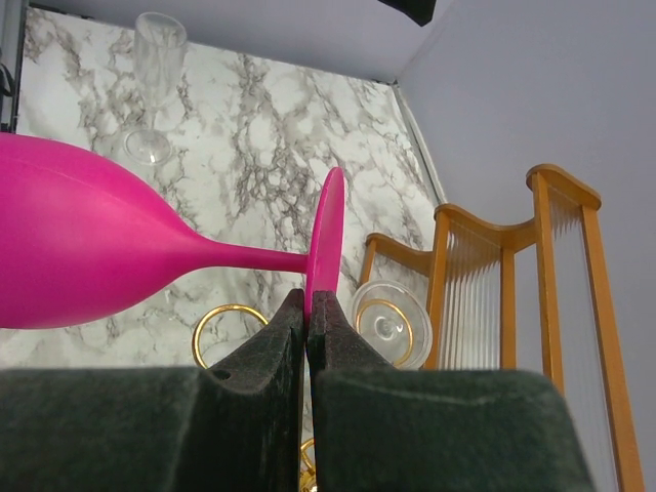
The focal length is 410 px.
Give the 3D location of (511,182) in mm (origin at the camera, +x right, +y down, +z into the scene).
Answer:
(330, -118, 728)

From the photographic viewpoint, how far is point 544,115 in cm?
67.1

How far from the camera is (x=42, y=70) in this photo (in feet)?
1.92

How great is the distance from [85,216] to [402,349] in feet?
0.72

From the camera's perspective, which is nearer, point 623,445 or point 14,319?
point 14,319

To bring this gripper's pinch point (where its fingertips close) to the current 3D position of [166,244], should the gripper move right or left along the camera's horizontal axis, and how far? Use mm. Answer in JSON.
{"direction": "left", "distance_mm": 54}

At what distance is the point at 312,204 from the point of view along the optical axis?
0.70 metres

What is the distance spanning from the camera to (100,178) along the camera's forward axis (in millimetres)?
144

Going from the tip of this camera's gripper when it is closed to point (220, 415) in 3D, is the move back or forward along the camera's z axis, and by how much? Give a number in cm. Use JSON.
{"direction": "back", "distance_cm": 11.1}

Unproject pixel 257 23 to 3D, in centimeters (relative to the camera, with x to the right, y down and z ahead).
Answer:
(-14.1, -43.9, 78.2)

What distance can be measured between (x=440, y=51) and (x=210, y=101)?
0.52 metres

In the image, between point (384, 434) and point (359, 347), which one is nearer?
point (384, 434)

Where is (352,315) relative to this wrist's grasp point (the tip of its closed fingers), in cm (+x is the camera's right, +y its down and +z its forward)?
(2.2, 2.9, 13.2)

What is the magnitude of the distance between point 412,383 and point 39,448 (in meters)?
0.03

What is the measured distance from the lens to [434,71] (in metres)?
0.90

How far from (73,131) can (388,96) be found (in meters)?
0.65

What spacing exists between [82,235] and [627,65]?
70.9 cm

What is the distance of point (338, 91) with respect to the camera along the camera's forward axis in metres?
0.86

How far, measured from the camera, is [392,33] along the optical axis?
876mm

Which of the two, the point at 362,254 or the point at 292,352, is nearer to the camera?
the point at 292,352

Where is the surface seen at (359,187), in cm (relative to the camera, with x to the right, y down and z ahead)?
(5.5, -11.5, 76.4)

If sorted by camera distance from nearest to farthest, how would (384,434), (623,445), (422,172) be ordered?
(384,434)
(623,445)
(422,172)

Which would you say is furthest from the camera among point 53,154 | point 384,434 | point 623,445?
point 623,445

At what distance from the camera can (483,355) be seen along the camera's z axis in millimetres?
573

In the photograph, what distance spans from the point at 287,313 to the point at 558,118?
27.50 inches

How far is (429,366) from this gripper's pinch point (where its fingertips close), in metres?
0.36

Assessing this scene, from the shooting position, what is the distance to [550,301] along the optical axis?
397mm
